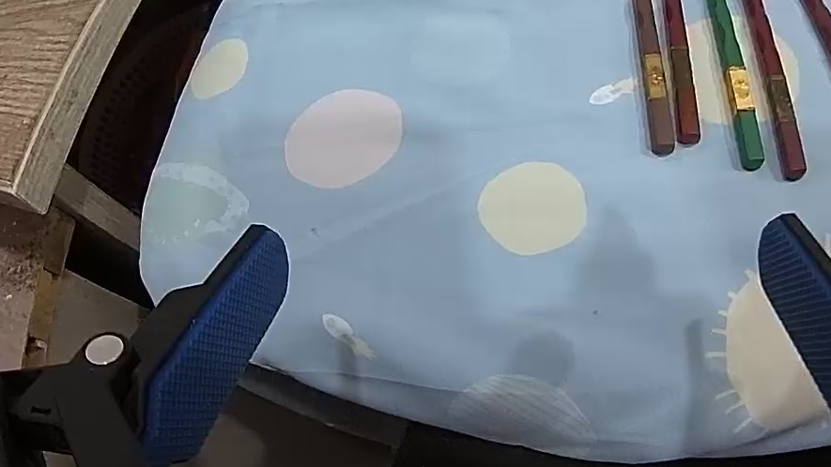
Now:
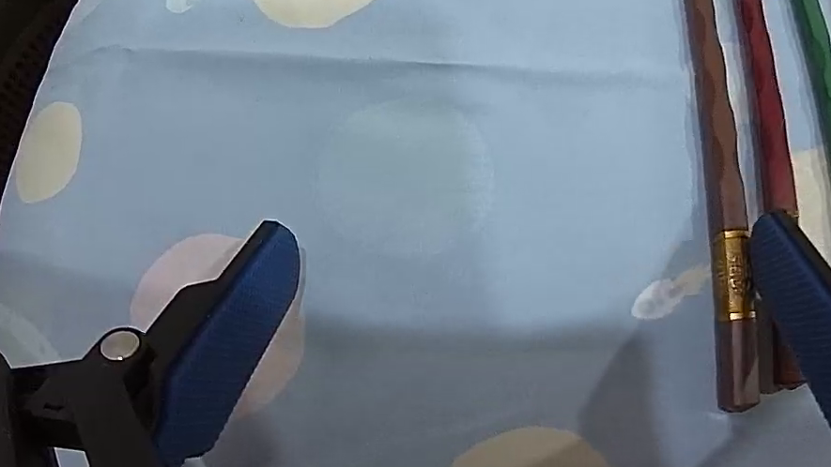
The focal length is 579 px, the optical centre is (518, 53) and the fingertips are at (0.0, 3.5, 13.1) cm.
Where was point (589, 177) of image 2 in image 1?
[566, 38]
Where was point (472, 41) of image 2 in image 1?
out of view
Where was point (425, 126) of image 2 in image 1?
[473, 21]
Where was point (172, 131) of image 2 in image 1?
[315, 43]
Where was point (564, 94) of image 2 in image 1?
out of view
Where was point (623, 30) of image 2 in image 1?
out of view
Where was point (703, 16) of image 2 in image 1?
out of view
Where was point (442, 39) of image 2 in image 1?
out of view
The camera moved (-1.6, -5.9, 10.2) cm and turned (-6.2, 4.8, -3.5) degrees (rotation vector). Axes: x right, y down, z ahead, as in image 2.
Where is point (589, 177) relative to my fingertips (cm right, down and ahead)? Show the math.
Same point in image 1: (566, 38)
Lens distortion: small
With the camera's turn undone = (566, 38) rotated by (6.2, -4.8, 3.5) degrees = (520, -23)
Shift in y = -23 - 177 = -200 px
Pixels from centre = -23 - 53 = -76 px
Depth = (focal length × move down - pixels from centre × move ahead) / shift = (579 × (-5.9) - (-76) × 10.2) / (-200) = (-3416.1 - (-775.2)) / (-200) = -2640.9 / (-200) = 13.2 cm
Right of the camera = (x - centre x) × depth / focal length = (589 - 518) × 13.2 / 579 = 1.6 cm
Down from the camera = (y - centre y) × depth / focal length = (177 - 53) × 13.2 / 579 = 2.8 cm
Offset = (right, down, depth) - fingertips = (1.6, 2.8, 13.2) - (0.0, 3.5, 13.1) = (1.6, -0.7, 0.1) cm
Would the fingertips close on that exact spot? yes
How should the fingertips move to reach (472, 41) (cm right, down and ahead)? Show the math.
Same point in image 1: out of view, so can't triangulate
Depth by eye ≈ 14.9 cm
Right of the camera = (x - centre x) × depth / focal length = (472 - 518) × 14.9 / 579 = -1.2 cm
Down from the camera = (y - centre y) × depth / focal length = (41 - 53) × 14.9 / 579 = -0.3 cm
Offset = (right, down, depth) - fingertips = (-1.2, -0.3, 14.9) - (0.0, 3.5, 13.1) = (-1.2, -3.8, 1.8) cm
Would the fingertips close on that exact spot? no
